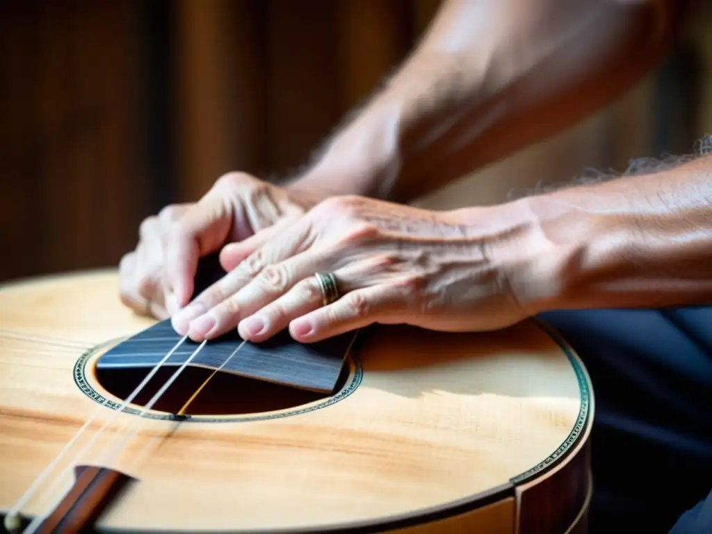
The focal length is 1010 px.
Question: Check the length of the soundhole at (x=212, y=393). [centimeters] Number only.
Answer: 10.5

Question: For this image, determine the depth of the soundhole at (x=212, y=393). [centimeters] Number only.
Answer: 44.4

